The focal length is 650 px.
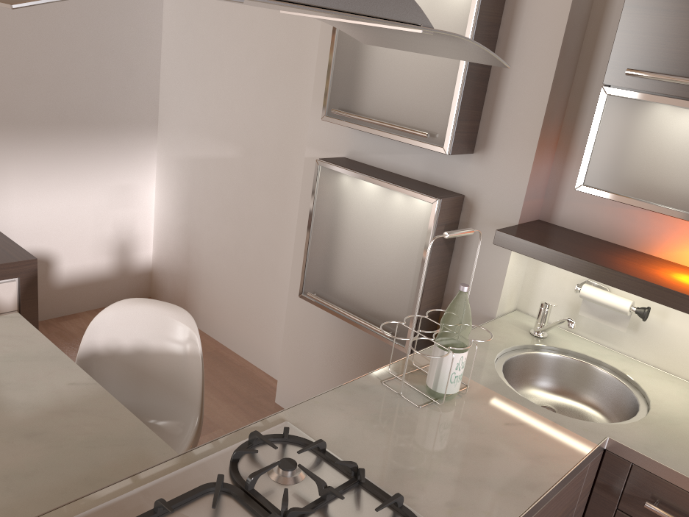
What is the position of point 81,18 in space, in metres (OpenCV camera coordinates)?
(-1.34, -1.22, 3.34)

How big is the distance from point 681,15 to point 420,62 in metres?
0.81

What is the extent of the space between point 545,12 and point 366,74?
0.64m

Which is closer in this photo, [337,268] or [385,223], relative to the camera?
[385,223]

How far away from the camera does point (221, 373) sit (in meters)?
3.45

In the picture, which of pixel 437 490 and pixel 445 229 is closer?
pixel 437 490

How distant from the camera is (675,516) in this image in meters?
1.57

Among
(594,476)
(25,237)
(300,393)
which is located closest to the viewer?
(594,476)

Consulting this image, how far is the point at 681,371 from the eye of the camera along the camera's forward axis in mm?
2066

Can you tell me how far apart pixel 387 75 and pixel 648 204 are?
3.23ft

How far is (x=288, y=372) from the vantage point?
124 inches

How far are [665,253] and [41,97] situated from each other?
116 inches

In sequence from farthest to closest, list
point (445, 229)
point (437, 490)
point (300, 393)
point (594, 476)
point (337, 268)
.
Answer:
point (300, 393) > point (337, 268) > point (445, 229) > point (594, 476) > point (437, 490)

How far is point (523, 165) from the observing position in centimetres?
216

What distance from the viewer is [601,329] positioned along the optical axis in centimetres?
222

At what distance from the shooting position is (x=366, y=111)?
93.6 inches

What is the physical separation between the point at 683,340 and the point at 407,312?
2.97 ft

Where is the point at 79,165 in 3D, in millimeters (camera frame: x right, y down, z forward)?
(-1453, -507, 3579)

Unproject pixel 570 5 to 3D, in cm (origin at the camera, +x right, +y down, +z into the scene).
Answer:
(69, -77, 198)

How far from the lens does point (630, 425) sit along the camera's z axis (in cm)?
175

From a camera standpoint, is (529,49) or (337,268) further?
(337,268)

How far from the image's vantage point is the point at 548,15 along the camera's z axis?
203 centimetres

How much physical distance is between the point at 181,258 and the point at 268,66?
4.41 feet
